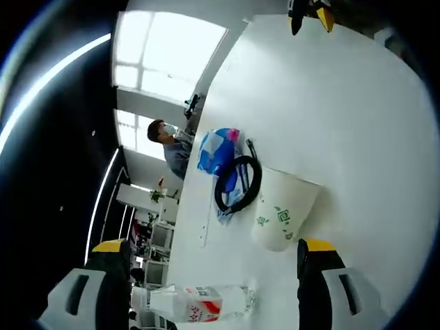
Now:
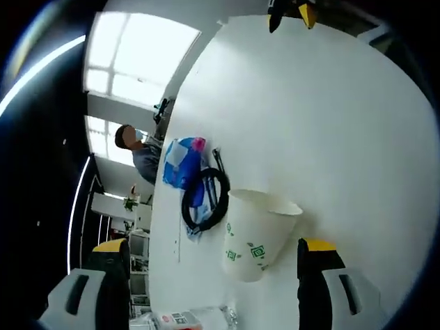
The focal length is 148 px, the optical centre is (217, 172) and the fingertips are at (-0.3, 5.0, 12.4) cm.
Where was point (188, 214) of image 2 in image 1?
[220, 197]
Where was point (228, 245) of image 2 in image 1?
[259, 212]
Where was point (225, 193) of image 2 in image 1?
[258, 177]
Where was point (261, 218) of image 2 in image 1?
[288, 183]
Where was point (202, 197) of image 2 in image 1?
[234, 182]
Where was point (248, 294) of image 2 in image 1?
[270, 271]
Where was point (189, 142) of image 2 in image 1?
[225, 132]
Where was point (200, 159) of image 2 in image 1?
[233, 148]
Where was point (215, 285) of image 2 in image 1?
[239, 266]
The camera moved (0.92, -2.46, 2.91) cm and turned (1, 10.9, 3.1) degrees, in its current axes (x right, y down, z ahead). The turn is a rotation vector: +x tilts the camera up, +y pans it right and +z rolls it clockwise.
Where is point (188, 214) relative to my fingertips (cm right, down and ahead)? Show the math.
Same point in image 1: (220, 197)
Lens distortion: too large to triangulate
Depth ~ 31.2 cm
Right of the camera ~ -6.4 cm
Down from the camera ~ 9.2 cm
Offset = (right, down, depth) - fingertips = (-6.4, 9.2, 31.2) - (-0.3, 5.0, 12.4) = (-6.1, 4.2, 18.8) cm
Is that point where the fingertips would close? no
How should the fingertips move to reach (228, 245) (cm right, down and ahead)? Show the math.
Same point in image 1: (259, 212)
Lens distortion: too large to triangulate
Depth ~ 13.0 cm
Right of the camera ~ 1.1 cm
Down from the camera ~ 7.1 cm
Offset = (right, down, depth) - fingertips = (1.1, 7.1, 13.0) - (-0.3, 5.0, 12.4) = (1.4, 2.1, 0.6) cm
Is that point where the fingertips would close? no
